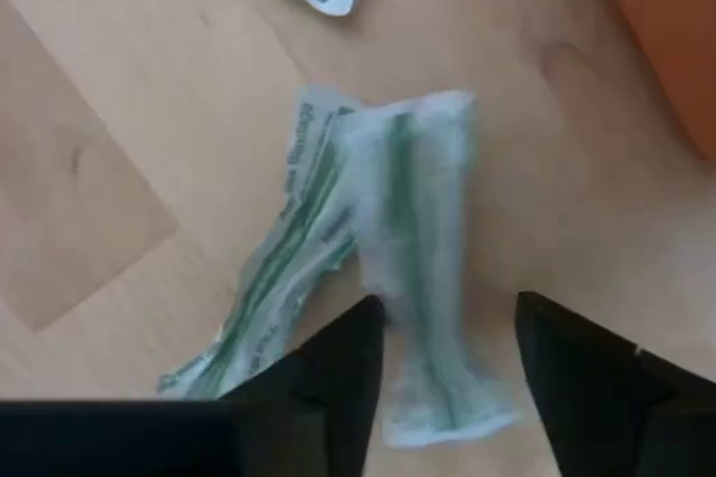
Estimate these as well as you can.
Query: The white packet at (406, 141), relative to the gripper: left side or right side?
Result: Left.
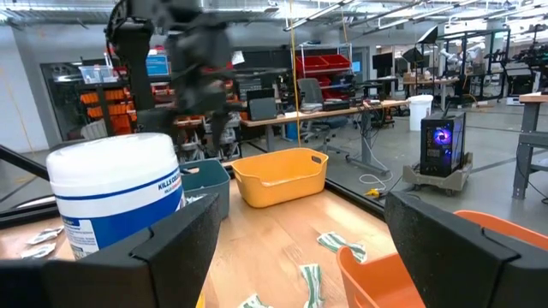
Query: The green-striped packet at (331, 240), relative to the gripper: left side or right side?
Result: Right.
